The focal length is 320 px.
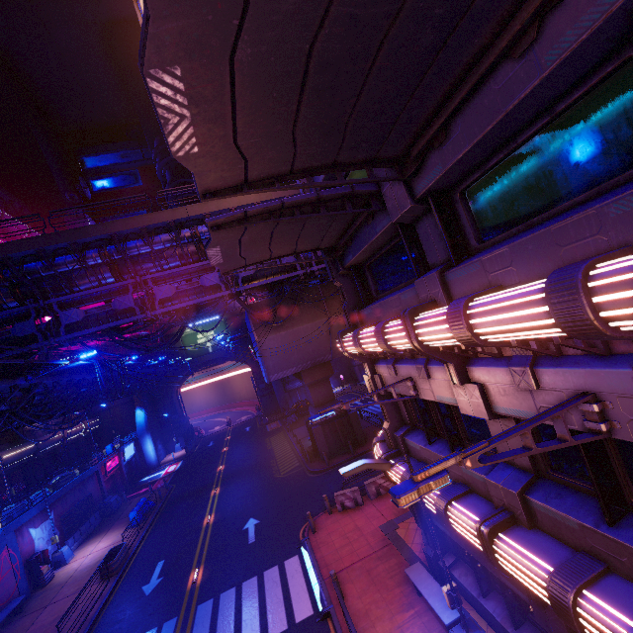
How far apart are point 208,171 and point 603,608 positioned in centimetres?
862

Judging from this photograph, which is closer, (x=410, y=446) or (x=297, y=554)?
(x=410, y=446)

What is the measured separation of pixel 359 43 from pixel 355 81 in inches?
21.7

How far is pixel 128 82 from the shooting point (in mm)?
54656

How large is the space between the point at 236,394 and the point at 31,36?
71.9 m

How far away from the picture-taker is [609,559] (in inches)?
194

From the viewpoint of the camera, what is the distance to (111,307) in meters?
18.3

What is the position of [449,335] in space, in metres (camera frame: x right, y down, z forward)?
(2.37, 0.34, 5.64)

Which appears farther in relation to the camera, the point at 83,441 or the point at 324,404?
the point at 83,441

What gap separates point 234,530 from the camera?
786 inches

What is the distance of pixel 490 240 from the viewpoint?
590 centimetres

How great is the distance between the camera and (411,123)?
533 centimetres

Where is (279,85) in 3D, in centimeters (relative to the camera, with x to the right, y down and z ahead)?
(-45, -278, 381)

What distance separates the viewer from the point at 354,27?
3.39m

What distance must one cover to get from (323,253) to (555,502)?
9594 millimetres

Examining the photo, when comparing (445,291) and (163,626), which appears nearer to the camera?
(445,291)

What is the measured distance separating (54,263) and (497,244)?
68.6ft

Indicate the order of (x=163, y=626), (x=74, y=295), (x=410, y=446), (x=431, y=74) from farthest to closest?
(x=74, y=295) > (x=163, y=626) > (x=410, y=446) > (x=431, y=74)

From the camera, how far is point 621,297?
3002 mm

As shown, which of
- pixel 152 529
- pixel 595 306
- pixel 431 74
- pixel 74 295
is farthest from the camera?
pixel 152 529

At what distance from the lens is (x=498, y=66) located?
4.28 m

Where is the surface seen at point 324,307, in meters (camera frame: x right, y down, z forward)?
(0.65, -0.73, 24.55)

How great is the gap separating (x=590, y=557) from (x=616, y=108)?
6669 mm
